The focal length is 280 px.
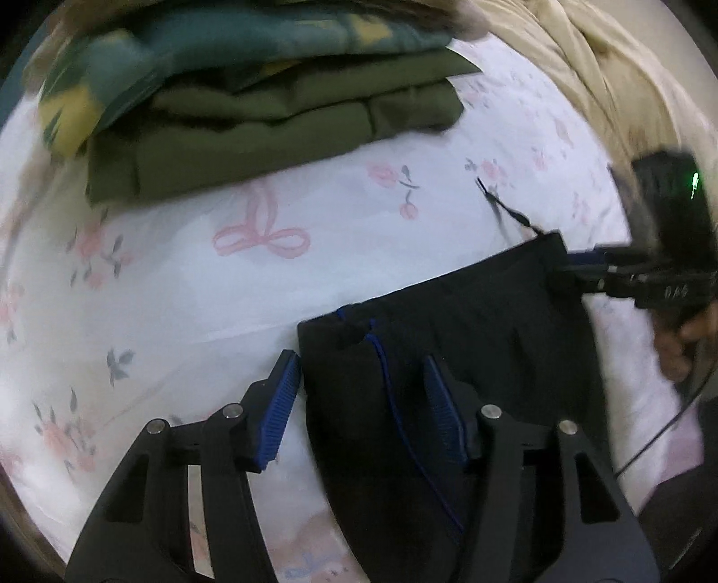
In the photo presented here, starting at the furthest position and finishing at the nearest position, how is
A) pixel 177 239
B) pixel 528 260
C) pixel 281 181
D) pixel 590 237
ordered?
pixel 590 237
pixel 528 260
pixel 281 181
pixel 177 239

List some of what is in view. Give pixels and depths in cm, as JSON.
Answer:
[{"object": "floral bedsheet", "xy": [180, 292], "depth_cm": 11.3}, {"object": "black pants", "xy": [471, 359], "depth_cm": 14.1}, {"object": "drawstring", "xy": [518, 217], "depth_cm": 18.6}]

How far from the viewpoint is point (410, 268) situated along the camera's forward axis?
0.504ft

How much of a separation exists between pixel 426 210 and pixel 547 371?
14.0 centimetres

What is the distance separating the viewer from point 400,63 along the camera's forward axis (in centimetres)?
13.4

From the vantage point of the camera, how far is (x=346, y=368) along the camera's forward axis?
121mm

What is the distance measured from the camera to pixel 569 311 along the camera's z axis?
0.557 ft

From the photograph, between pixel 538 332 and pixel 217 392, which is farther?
pixel 538 332

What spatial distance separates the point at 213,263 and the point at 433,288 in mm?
114

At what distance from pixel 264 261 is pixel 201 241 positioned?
36 millimetres

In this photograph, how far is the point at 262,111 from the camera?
0.110m

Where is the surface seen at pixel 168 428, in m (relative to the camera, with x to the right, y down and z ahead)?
(-0.060, 0.043, 0.063)

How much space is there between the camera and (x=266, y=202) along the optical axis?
0.450 feet

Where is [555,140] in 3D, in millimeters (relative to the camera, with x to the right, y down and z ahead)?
(252, -192, 247)

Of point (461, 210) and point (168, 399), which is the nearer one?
point (168, 399)

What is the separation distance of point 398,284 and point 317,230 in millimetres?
52

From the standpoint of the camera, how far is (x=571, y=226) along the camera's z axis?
0.724ft

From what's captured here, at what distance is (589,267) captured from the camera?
15.0 cm
